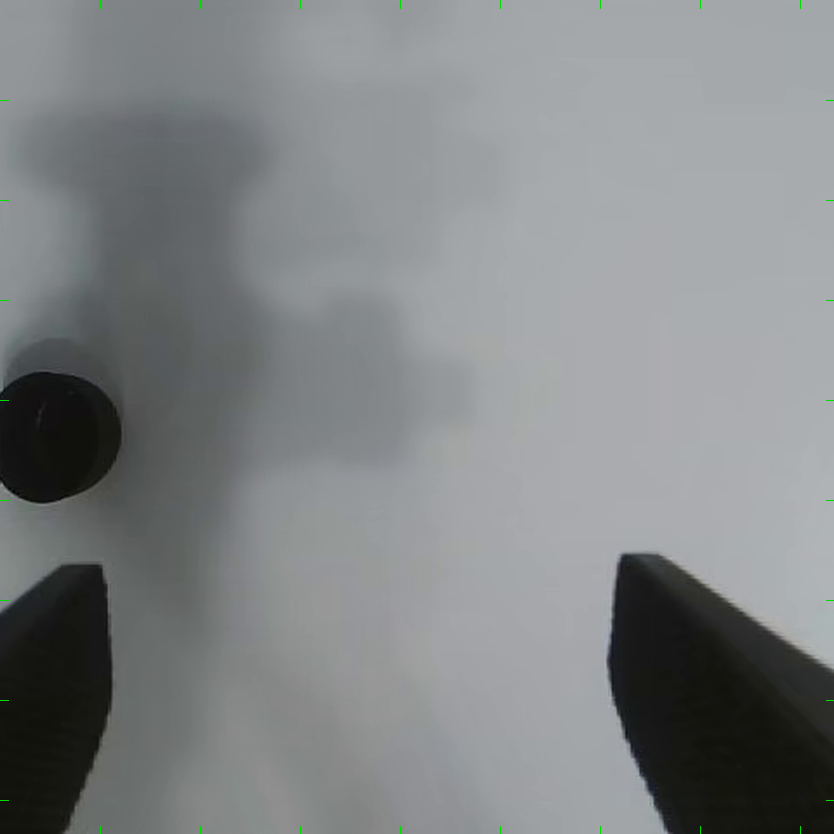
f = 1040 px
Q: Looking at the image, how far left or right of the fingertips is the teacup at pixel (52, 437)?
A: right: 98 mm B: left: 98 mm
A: B
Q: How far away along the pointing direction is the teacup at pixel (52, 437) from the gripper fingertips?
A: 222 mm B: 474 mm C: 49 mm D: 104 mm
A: A
